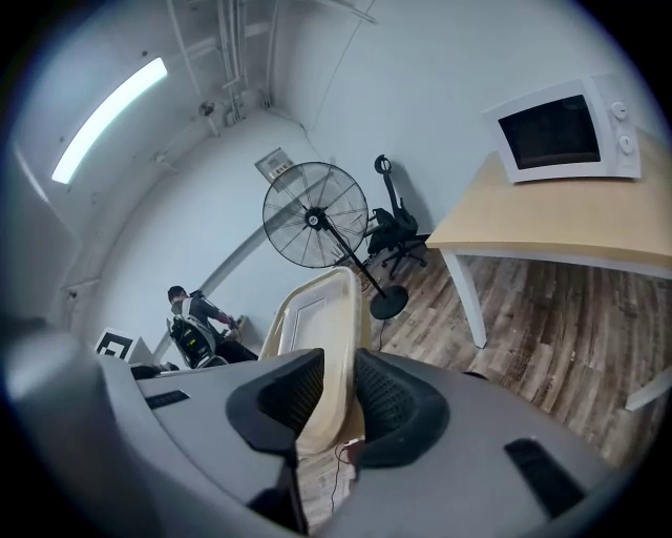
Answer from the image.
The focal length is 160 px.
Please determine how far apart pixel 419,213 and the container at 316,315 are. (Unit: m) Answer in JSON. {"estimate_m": 2.17}
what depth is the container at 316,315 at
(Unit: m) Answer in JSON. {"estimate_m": 0.16}
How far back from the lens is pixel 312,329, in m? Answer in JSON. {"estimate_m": 0.16}
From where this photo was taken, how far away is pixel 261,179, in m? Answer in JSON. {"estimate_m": 2.12}
